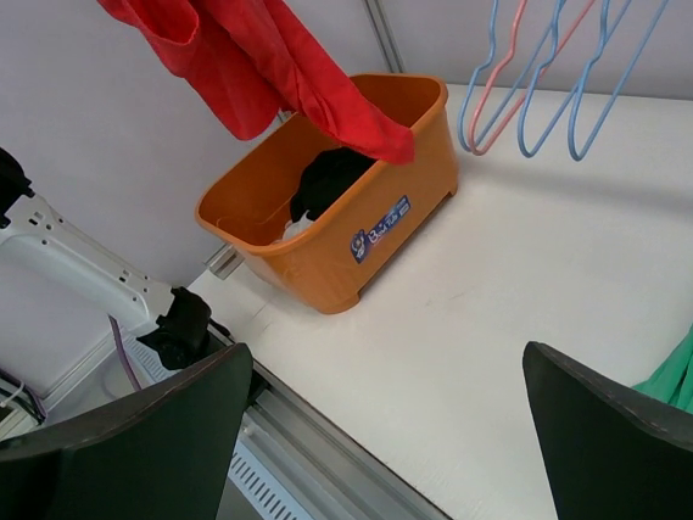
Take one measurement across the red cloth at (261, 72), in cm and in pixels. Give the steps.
Physical size ≈ 14.6 cm
Opposite edges: (218, 117), (305, 28)
Size in pixels = √((305 - 218)² + (117 - 28)²) = 124 px
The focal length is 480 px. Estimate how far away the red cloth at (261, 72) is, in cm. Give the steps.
Depth = focal length · physical size / size in pixels = 480 · 14.6 / 124 = 56.5 cm
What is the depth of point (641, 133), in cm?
71.7
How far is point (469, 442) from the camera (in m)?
0.510
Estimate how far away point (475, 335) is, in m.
0.594
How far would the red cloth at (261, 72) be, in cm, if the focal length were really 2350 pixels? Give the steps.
Depth = focal length · physical size / size in pixels = 2350 · 14.6 / 124 = 276.7 cm
